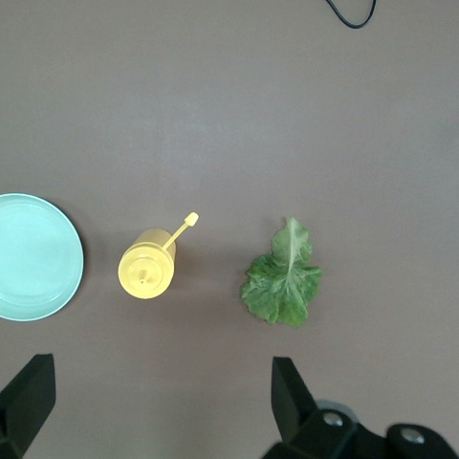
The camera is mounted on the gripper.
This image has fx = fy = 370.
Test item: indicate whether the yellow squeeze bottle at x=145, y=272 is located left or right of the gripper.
left
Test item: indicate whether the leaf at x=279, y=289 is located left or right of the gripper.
right
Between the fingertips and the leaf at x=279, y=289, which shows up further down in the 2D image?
the fingertips
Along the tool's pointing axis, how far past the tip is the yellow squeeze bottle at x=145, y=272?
roughly 24.8 centimetres
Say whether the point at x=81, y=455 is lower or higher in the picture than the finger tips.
lower
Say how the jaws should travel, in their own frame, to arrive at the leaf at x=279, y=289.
right: 15.1 centimetres, down: 7.7 centimetres and forward: 40.1 centimetres
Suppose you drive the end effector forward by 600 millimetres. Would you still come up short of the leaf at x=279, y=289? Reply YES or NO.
NO
